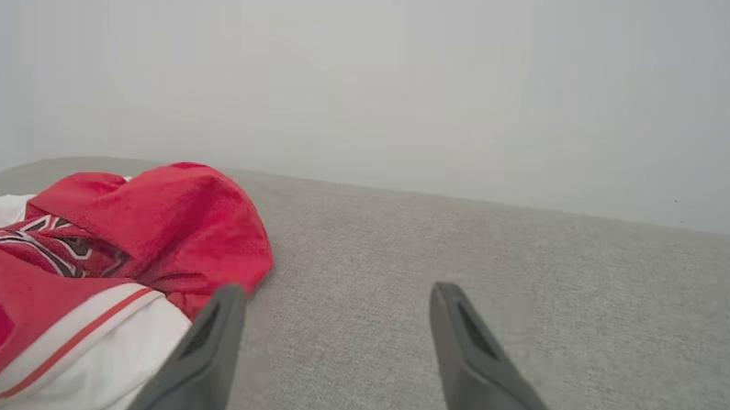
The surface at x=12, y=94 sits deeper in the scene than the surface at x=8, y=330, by 638 mm.
